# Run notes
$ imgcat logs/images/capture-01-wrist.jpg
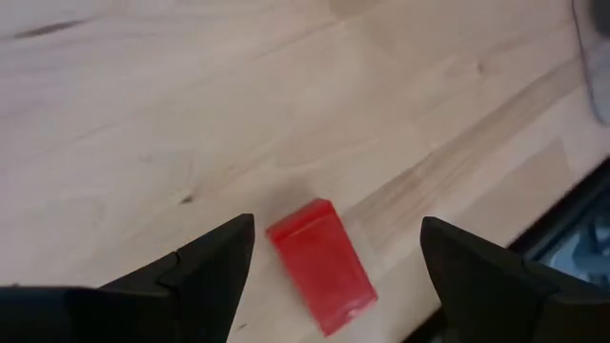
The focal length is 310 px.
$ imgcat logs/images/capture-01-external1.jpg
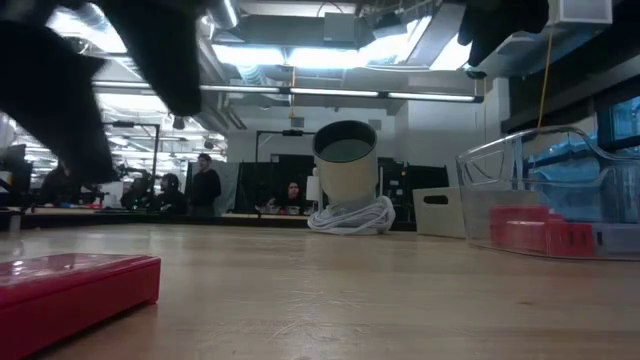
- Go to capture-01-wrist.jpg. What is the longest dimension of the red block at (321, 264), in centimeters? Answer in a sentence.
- I make the red block at (321, 264) about 6.2 cm.
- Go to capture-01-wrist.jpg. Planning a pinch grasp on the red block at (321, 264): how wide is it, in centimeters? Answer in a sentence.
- It's about 3.6 cm across.
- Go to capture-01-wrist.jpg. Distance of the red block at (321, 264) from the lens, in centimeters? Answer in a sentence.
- The depth is 15.2 cm.
